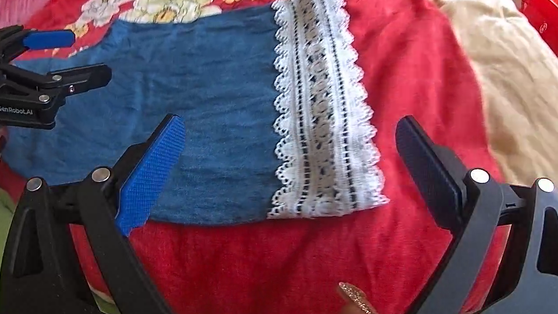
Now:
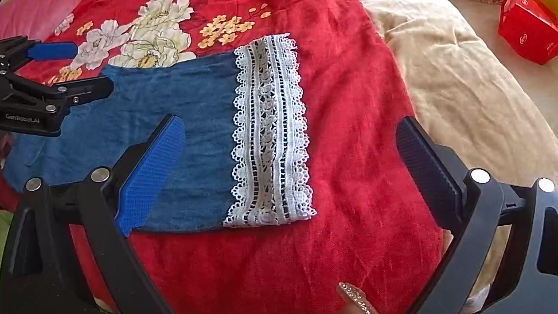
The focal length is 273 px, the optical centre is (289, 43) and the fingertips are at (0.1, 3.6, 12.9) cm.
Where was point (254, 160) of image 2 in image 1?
[304, 134]
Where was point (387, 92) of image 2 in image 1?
[448, 60]
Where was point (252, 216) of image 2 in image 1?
[308, 207]
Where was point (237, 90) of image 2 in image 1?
[277, 48]
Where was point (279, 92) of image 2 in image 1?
[331, 52]
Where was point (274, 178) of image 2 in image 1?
[335, 157]
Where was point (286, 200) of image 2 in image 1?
[354, 185]
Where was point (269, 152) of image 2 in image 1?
[324, 124]
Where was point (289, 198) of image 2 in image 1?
[357, 183]
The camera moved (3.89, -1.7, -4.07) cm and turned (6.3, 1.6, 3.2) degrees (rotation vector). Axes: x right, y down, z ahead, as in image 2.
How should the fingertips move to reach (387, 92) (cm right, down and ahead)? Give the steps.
Same point in image 1: (448, 60)
Lens distortion: too large to triangulate
Depth ~ 25.0 cm
Right of the camera ~ 9.5 cm
Down from the camera ~ 4.7 cm
Offset = (right, down, depth) - fingertips = (9.5, 4.7, 25.0) - (0.1, 3.6, 12.9) = (9.4, 1.1, 12.1) cm
Between the fingers? no
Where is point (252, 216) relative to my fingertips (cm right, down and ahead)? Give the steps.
Same point in image 1: (308, 207)
Lens distortion: too large to triangulate
Depth ~ 16.4 cm
Right of the camera ~ -2.6 cm
Down from the camera ~ 12.3 cm
Offset = (right, down, depth) - fingertips = (-2.6, 12.3, 16.4) - (0.1, 3.6, 12.9) = (-2.7, 8.7, 3.5) cm
Between the fingers? no
